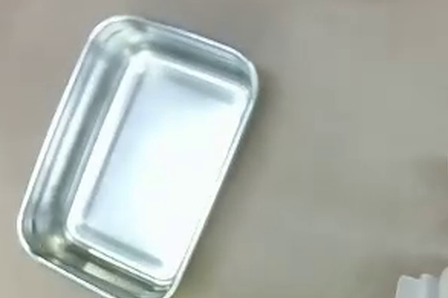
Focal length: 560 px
[request] would the tray @ (152, 116) be more than 8cm across
[reply] Yes.
[request] What's the camera depth reading for the tray @ (152, 116)?
[reply] Looking through the camera, the tray @ (152, 116) is about 41cm away.
[request] Can you estimate how long the tray @ (152, 116) is?
[reply] The estimate for the length of the tray @ (152, 116) is 19cm.
